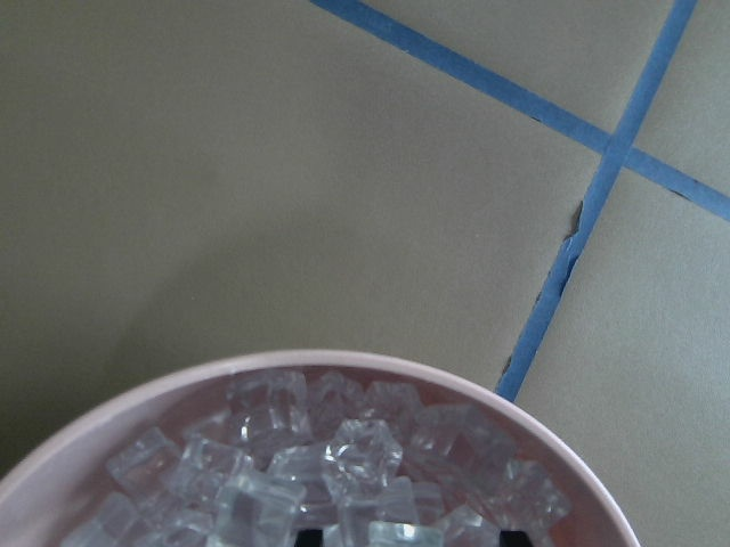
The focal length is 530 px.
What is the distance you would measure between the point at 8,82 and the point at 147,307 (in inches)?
4.20

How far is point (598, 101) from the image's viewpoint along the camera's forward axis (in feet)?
0.790

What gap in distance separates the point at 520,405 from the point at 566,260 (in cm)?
7.0

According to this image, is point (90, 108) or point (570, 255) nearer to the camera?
point (90, 108)

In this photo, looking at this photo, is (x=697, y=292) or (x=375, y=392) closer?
(x=375, y=392)

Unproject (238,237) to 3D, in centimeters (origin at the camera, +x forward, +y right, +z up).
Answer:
(22.6, -5.4, 1.5)

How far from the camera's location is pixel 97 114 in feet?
0.713

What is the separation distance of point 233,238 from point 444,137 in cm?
10.2

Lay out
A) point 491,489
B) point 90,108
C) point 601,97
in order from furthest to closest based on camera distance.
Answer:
point 601,97 → point 90,108 → point 491,489

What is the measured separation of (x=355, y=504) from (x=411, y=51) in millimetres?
183

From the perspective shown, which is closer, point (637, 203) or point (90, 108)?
point (90, 108)

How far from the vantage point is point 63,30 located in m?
0.215

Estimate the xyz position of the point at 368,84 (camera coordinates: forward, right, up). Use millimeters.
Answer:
(229, 1, 81)

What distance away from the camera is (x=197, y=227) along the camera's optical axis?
0.224m

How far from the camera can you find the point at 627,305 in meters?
0.246

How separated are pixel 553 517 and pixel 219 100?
7.90 inches

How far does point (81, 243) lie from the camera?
219 millimetres

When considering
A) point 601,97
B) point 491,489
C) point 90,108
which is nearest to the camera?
point 491,489

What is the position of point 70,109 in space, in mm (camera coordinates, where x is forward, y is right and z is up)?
(216, -122, 67)

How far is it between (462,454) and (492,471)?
0.011 m

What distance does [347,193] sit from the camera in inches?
9.06

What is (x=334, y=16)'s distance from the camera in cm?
22.7

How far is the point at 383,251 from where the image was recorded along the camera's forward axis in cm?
23.3
